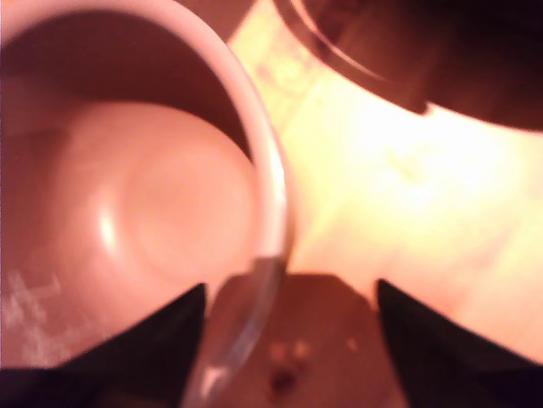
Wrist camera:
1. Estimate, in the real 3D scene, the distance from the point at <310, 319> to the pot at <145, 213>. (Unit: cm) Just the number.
12.4
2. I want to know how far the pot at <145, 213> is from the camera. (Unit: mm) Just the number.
246
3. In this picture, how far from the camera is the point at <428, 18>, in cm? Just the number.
23.5
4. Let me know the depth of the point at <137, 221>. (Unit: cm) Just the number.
24.6
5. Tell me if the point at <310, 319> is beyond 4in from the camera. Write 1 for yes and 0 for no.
1
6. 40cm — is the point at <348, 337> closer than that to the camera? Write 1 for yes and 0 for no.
1
